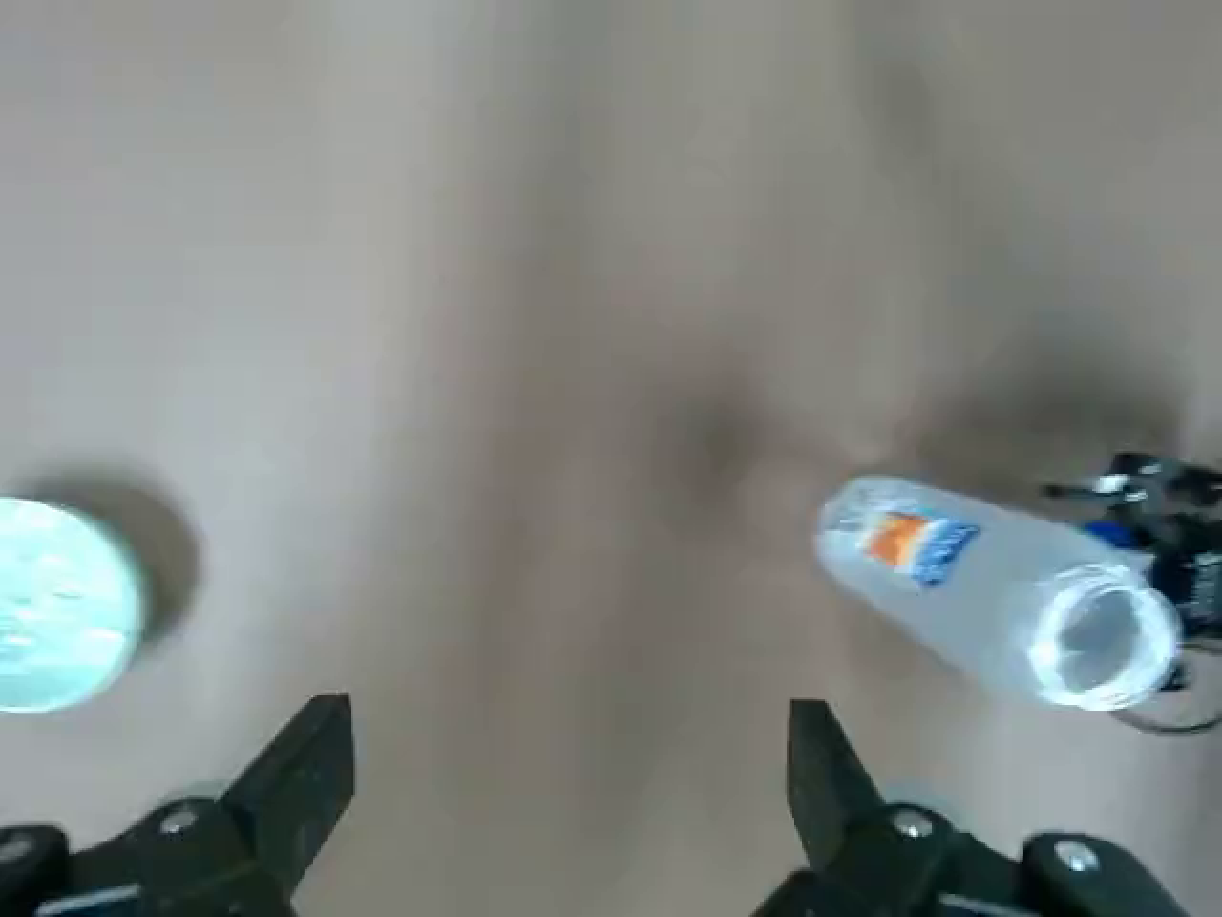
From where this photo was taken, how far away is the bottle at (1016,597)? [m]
0.339 m
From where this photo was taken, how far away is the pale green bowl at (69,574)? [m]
0.486 m
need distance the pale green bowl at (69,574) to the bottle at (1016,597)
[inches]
22.3 in
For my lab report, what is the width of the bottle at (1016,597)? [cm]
8.6 cm
